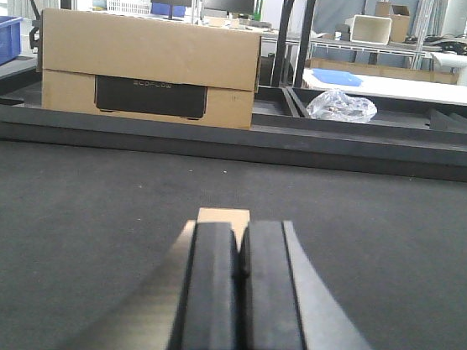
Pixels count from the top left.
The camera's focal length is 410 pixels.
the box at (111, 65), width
22.1 cm
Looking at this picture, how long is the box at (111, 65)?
46.4 cm
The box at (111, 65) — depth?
90.9 cm
